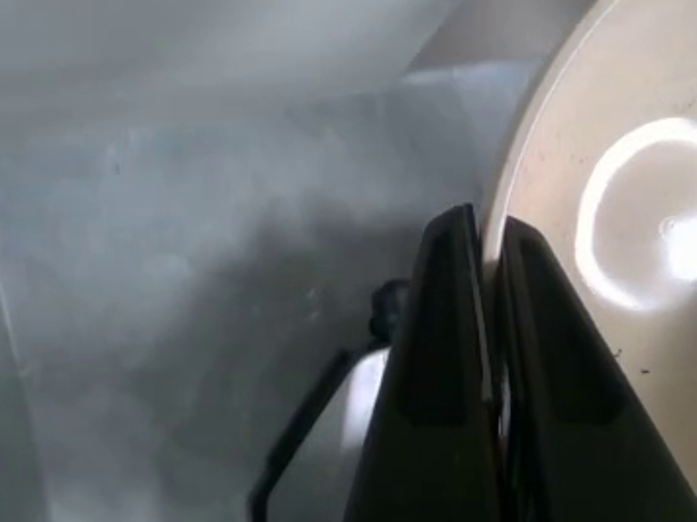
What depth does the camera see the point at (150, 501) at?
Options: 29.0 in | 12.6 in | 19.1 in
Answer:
29.0 in
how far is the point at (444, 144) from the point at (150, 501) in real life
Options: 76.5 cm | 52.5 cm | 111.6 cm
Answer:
52.5 cm
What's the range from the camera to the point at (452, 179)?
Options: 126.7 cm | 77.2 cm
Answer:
77.2 cm
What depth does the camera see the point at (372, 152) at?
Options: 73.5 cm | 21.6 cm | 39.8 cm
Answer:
73.5 cm
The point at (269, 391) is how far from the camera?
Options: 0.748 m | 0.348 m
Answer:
0.748 m
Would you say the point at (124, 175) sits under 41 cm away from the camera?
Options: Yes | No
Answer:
No
